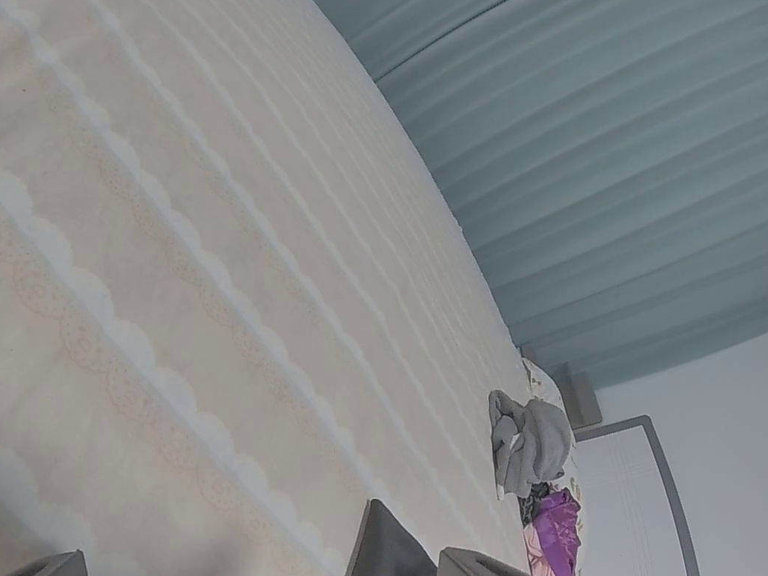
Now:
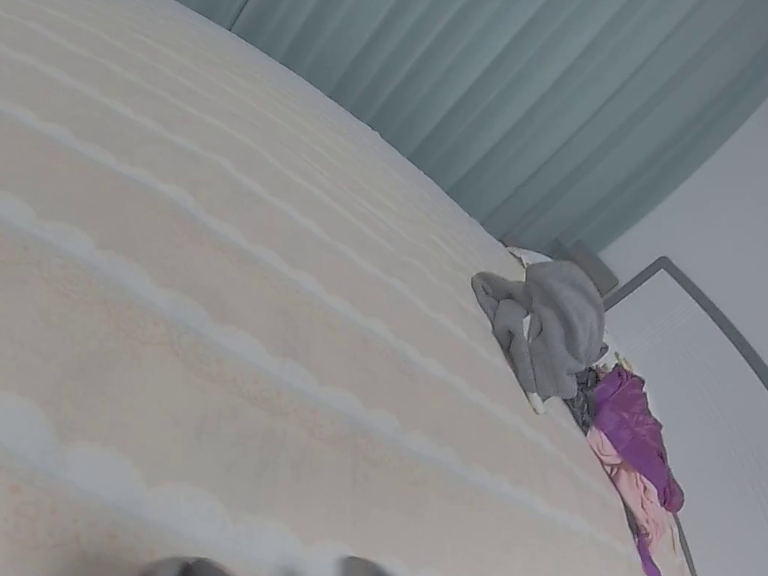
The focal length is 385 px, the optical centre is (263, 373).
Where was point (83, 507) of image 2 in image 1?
[361, 479]
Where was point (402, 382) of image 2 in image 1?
[443, 457]
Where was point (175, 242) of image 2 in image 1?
[381, 356]
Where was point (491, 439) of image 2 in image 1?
[471, 502]
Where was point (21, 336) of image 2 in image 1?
[346, 401]
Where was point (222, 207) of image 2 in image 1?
[394, 330]
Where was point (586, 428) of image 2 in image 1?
[525, 523]
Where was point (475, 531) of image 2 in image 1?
[453, 544]
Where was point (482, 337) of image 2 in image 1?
[483, 438]
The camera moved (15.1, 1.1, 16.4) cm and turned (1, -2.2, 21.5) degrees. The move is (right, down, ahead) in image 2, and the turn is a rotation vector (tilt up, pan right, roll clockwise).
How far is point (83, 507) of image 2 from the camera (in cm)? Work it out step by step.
Match in image 1: (361, 479)
Lens distortion: too large to triangulate
Estimated depth ≈ 9.4 cm
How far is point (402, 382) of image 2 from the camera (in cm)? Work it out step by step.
Match in image 1: (443, 457)
Lens distortion: too large to triangulate
Estimated depth ≈ 21.9 cm
